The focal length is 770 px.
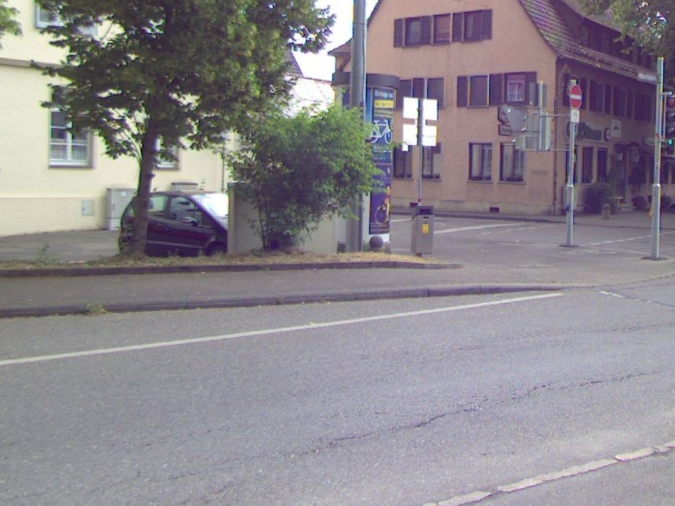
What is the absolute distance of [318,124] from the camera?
12.1 meters

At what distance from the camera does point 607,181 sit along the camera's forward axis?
34903 millimetres

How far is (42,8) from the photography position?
13.2 meters

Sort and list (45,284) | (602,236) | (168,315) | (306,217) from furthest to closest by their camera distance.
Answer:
(602,236), (306,217), (45,284), (168,315)

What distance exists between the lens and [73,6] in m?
11.4

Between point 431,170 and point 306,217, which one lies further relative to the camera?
point 431,170

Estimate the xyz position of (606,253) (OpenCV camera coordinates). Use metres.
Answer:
(5.55, 0.04, 15.38)

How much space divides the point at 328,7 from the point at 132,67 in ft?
10.1

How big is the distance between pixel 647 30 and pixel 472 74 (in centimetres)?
813

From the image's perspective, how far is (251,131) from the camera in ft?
40.8

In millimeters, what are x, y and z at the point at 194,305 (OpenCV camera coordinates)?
(-1501, 530, 8830)

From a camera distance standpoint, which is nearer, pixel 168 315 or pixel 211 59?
pixel 168 315

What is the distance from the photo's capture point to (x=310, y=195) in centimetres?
1259

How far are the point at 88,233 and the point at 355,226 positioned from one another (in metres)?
10.3

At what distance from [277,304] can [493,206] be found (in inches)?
987

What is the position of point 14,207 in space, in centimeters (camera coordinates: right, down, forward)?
(-867, -126, 2297)

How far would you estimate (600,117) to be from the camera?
1360 inches

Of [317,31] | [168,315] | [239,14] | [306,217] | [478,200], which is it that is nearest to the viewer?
[168,315]

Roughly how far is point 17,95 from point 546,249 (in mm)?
15128

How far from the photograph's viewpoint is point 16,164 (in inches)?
902

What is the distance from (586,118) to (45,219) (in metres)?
22.2

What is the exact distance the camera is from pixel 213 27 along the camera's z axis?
9944mm

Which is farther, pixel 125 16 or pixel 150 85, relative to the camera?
pixel 125 16
